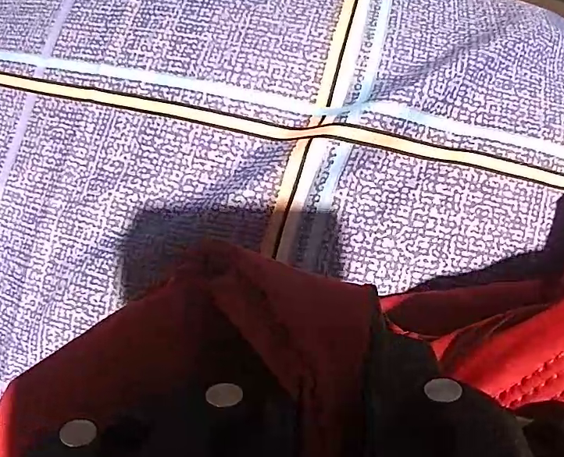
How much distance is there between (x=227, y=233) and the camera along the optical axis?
20.3 cm

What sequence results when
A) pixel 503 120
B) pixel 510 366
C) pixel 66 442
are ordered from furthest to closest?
1. pixel 503 120
2. pixel 510 366
3. pixel 66 442

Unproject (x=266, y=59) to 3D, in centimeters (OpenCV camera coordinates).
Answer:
(-0.8, -7.6, 20.9)

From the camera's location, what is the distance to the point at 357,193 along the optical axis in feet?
0.649

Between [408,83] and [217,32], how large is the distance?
0.303ft

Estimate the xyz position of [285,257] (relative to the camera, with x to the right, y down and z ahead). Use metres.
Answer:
(0.001, 0.012, 0.200)

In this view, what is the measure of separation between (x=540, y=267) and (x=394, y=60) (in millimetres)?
113

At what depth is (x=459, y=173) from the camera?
0.627 feet

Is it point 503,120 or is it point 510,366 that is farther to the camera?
point 503,120

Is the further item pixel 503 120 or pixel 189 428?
pixel 503 120

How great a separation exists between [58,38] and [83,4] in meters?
0.023

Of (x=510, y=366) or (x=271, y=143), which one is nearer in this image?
(x=510, y=366)

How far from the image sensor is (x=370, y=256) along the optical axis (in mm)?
194

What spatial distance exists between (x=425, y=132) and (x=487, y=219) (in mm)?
45

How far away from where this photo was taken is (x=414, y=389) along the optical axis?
8.5 cm

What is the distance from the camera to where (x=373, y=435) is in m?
0.076

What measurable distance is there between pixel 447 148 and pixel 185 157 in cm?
11.4

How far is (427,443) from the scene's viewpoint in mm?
73

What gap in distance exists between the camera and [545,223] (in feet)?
0.611

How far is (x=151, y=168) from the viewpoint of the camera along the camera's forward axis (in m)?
0.210

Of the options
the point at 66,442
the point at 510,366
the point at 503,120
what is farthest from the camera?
the point at 503,120

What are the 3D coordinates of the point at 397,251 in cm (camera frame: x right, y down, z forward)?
(4.7, 1.0, 19.2)

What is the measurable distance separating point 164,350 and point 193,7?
0.163 m
